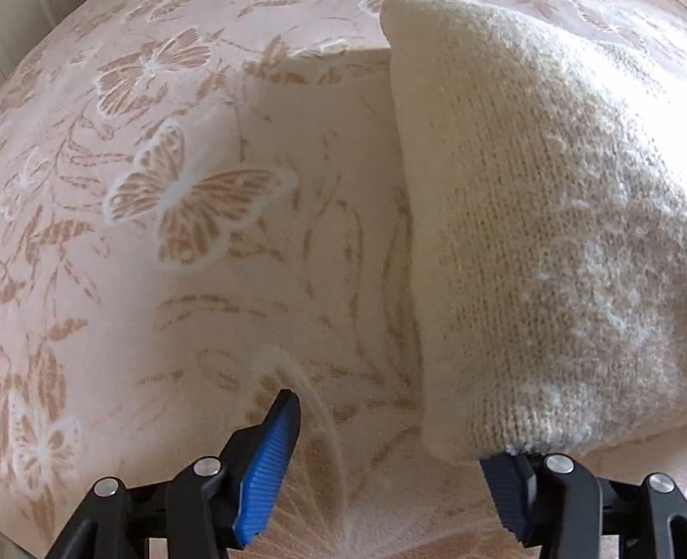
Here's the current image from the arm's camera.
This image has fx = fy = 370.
**Question:** What is the distance between the camera and the spot at 247,400? Tell me briefly.
**Answer:** About 13.7 cm.

**Question:** Tell me if the pale pink blanket at 143,244 is nearer to the camera than 36 cm. Return a boolean.
**Answer:** true

**Question:** Give me the range from the camera to the spot at 667,223. Answer in a sentence.
**Answer:** I'd say 8.3 cm.

**Question:** What depth does the camera see the spot at 487,277 at? Answer in a sentence.
**Answer:** The camera is 9.7 cm from the spot at 487,277.

**Question:** i need the depth for the spot at 230,494
Answer in a sentence.
**Answer:** It's roughly 6.8 cm from the lens.

